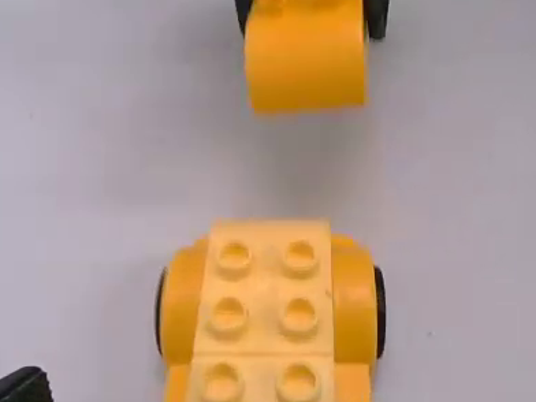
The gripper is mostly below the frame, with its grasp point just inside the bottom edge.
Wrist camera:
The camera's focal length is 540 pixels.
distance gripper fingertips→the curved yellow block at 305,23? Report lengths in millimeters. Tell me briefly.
96 mm away.
